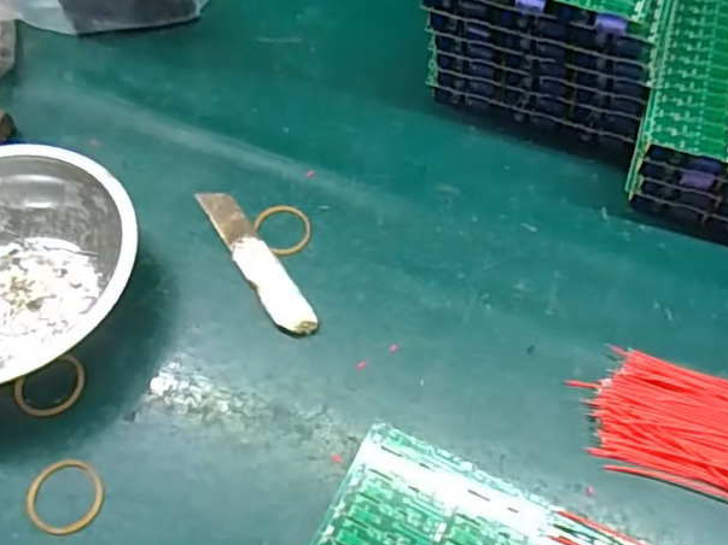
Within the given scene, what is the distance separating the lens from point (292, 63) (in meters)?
0.431

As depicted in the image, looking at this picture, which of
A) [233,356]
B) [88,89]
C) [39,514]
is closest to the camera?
[39,514]

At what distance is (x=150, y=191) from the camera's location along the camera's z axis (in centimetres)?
37.9

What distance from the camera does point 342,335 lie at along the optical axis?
336 millimetres

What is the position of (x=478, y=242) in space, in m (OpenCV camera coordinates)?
(0.061, -0.016, 0.365)

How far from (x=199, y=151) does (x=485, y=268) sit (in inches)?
6.87

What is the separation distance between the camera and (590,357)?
0.331 m

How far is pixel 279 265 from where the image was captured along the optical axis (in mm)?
353

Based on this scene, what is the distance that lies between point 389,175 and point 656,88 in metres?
0.146

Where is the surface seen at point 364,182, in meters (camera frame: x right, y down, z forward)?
(0.000, -0.050, 0.383)

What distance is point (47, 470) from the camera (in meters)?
0.301

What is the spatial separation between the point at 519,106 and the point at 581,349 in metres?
0.149

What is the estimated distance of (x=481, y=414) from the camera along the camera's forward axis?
0.317 m

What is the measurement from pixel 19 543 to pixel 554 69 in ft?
1.119

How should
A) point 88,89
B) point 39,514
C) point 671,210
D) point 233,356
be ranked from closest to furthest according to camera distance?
point 39,514 < point 233,356 < point 671,210 < point 88,89

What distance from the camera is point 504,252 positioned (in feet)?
1.189

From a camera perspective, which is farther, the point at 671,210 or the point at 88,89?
the point at 88,89

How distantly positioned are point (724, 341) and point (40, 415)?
32.7cm

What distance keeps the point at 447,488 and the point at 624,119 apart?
228 mm

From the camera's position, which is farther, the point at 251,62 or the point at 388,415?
the point at 251,62

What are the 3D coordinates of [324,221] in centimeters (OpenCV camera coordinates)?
(-2.2, -2.8, 37.0)

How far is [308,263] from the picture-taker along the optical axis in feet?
1.172

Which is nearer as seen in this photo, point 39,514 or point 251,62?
point 39,514
